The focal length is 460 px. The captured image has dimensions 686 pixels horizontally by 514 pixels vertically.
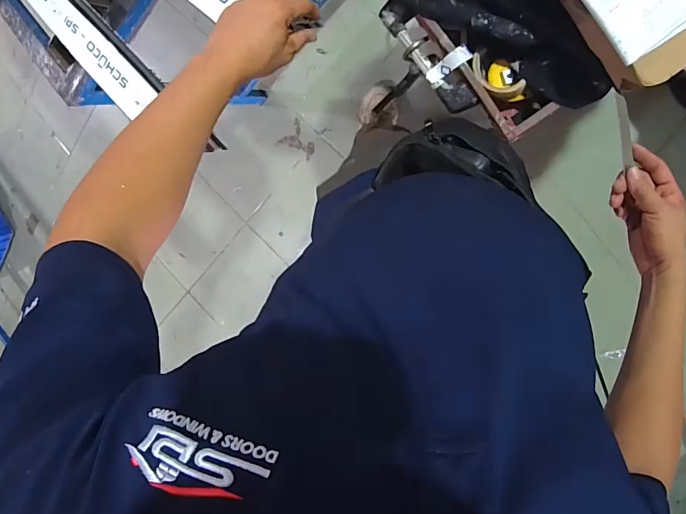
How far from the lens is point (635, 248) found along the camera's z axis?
47.3 cm

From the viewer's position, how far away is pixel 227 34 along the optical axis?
1.364 feet

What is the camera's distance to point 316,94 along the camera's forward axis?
1.385m

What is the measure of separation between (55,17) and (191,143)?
47.8 centimetres

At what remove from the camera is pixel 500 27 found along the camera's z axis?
564 mm

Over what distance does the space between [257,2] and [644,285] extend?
541 millimetres

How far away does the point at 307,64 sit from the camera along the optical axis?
1350mm

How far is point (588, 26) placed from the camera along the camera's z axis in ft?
1.612

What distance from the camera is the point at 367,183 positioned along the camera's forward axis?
0.587 metres

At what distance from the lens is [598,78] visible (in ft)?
1.795

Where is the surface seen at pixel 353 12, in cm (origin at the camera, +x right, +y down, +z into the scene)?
(5.6, -73.0, 125.4)

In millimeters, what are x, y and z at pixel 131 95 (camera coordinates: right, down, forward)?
(-306, -235, 594)

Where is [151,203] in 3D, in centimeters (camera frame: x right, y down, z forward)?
(-16.5, -4.5, 37.5)

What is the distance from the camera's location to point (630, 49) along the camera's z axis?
1.443 ft
